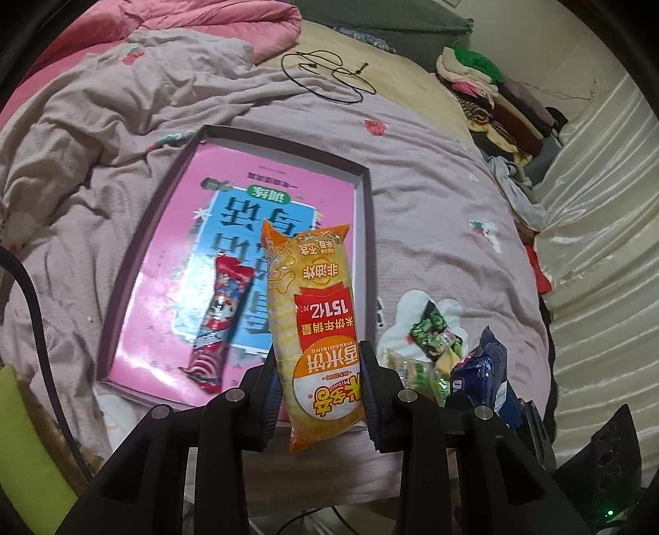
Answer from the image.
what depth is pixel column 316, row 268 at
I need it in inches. Approx. 3.9 in
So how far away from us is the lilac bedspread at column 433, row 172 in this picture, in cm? Approx. 41.8 cm
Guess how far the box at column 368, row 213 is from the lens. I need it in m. Approx. 0.288 m
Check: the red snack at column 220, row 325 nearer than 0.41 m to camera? Yes
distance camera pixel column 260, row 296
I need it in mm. Approx. 227 mm
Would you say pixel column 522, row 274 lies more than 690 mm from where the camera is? No
